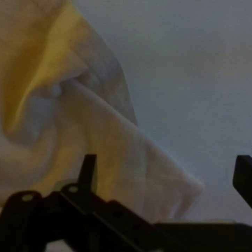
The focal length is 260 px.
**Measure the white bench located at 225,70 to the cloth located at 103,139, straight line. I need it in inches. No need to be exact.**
4

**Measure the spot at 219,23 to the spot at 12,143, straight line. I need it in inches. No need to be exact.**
7

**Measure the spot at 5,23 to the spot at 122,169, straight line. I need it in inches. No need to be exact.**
5

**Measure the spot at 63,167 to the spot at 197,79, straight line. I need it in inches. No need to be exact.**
5

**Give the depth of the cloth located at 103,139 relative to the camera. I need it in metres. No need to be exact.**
0.20

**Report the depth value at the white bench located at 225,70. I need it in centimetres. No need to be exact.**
20

